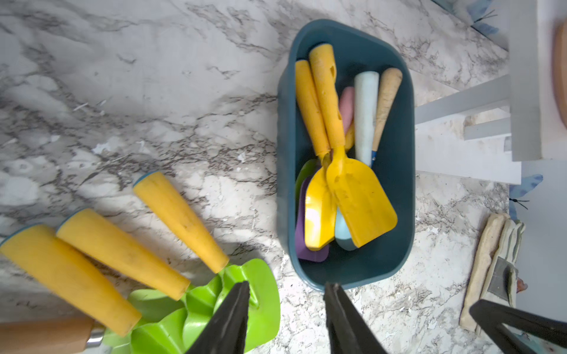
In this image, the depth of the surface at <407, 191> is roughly 240 millimetres.
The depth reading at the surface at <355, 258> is 245 millimetres.
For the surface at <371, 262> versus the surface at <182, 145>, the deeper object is the surface at <371, 262>.
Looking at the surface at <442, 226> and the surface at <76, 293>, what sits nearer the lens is the surface at <76, 293>.
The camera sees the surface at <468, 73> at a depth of 416 millimetres.
